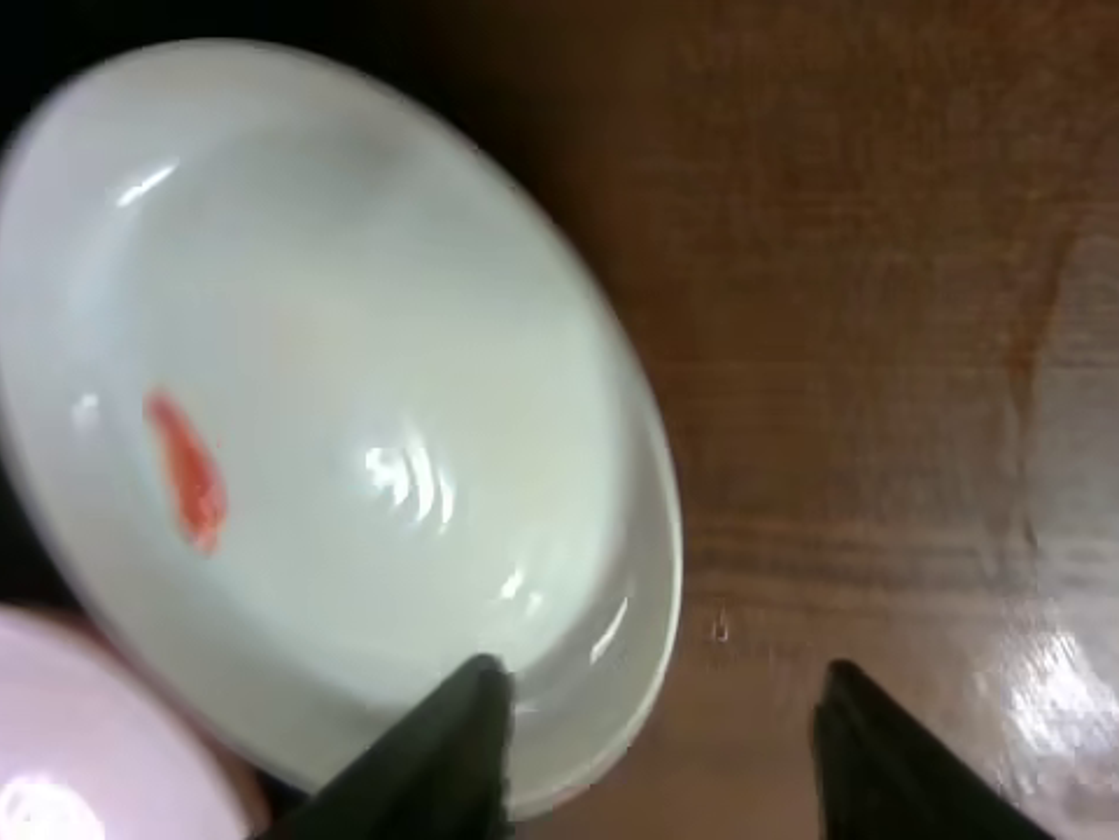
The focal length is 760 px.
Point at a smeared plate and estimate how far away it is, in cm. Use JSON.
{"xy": [318, 421], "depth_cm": 19.6}
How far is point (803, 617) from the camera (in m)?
0.204
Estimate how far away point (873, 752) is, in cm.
6.9
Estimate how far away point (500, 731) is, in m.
0.093
